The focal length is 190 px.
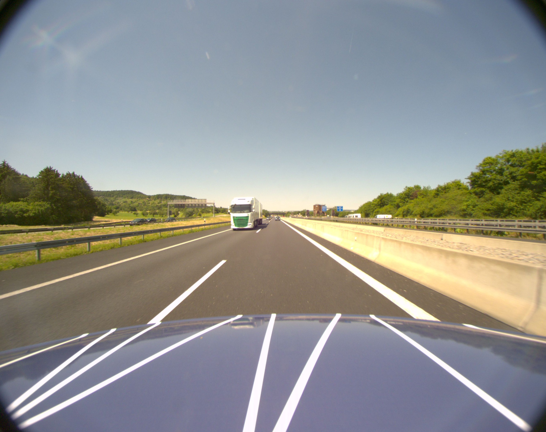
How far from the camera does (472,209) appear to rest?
39.5 meters

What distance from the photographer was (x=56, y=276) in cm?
592

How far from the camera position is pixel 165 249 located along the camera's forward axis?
10.6 m

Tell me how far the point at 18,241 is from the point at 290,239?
15.3 m

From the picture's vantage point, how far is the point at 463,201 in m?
41.7

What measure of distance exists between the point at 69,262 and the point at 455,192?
71.6 metres

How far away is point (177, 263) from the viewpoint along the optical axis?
7.14 m

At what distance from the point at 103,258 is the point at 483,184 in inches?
2527

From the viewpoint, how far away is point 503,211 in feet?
113

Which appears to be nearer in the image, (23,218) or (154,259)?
(154,259)

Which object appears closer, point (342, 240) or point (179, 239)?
point (342, 240)

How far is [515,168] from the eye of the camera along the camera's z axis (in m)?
35.7

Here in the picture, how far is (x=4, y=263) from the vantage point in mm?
8099

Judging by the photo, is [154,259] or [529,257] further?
[154,259]

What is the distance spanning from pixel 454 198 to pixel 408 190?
68.9 feet

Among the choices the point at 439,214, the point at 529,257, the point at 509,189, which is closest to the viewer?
the point at 529,257

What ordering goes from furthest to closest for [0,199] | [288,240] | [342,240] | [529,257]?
[0,199]
[288,240]
[342,240]
[529,257]

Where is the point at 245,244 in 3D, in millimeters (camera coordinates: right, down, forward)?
(-1672, 1550, 11221)

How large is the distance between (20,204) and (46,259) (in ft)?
225

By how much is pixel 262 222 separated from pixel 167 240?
24.6m

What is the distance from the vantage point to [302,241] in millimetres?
12084

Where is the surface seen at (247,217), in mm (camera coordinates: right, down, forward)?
(-2934, -32, 21390)

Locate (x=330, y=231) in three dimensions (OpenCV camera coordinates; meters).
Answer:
(3.28, 0.78, 11.17)
